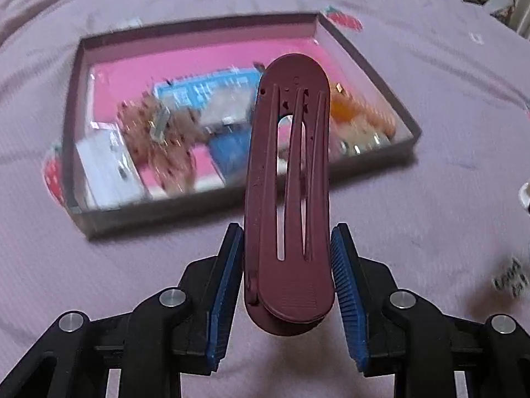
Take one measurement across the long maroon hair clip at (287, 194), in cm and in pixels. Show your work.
Real size ≈ 3.1 cm
Endpoints: (245, 195), (328, 194)
Size in pixels = √((328 - 245)² + (195 - 194)²) = 83 px
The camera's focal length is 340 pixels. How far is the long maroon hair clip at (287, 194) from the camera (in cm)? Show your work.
Distance from the camera = focal length · real size / size in pixels = 340 · 3.1 / 83 = 12.7 cm
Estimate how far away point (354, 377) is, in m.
0.184
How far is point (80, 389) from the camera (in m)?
0.048
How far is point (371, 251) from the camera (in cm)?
24.9
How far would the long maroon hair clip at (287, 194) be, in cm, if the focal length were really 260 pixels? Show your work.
Distance from the camera = focal length · real size / size in pixels = 260 · 3.1 / 83 = 9.7 cm
